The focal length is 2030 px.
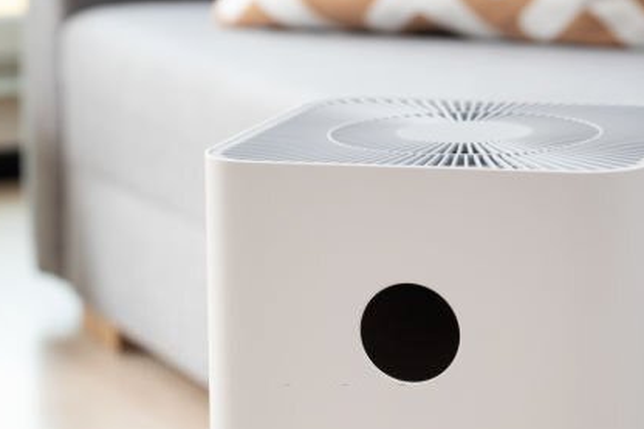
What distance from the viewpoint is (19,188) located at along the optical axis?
12.6 ft

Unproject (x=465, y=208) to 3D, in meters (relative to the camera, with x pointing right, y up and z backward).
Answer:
(0.07, 0.00, -1.01)

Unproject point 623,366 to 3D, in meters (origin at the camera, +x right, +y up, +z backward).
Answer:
(0.15, -0.08, -1.01)

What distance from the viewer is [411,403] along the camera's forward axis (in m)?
1.03

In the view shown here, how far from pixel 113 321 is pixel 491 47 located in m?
0.65

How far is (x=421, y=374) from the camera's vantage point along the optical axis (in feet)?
3.42

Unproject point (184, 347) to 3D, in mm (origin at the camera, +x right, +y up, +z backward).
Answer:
(-165, -161, -2443)

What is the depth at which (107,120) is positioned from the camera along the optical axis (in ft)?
8.60

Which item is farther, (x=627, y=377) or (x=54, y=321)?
(x=54, y=321)

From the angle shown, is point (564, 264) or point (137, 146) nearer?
point (564, 264)

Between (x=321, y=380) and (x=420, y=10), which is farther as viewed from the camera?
(x=420, y=10)

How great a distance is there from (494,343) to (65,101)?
6.03 feet

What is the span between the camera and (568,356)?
3.31 feet

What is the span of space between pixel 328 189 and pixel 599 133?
0.16m

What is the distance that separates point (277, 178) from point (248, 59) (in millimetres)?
1312

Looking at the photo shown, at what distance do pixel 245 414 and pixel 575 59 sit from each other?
126 cm

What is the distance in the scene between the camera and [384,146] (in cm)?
109

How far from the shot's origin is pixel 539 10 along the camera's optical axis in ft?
7.80

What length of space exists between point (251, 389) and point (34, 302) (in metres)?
1.95

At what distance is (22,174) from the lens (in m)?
3.90

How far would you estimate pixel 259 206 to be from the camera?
3.44 feet
